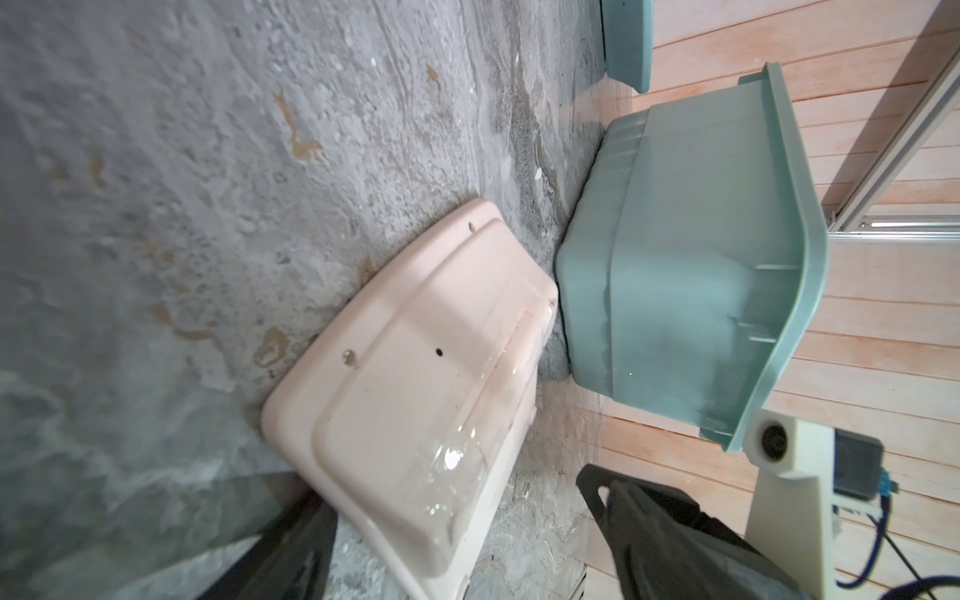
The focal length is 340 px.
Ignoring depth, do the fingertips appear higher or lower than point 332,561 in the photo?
Higher

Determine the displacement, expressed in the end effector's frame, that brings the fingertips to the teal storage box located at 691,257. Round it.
Right by 5 inches, up by 1 inch and forward by 5 inches

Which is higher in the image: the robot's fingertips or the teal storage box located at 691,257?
The teal storage box located at 691,257

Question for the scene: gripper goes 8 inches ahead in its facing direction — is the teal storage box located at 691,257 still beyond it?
No

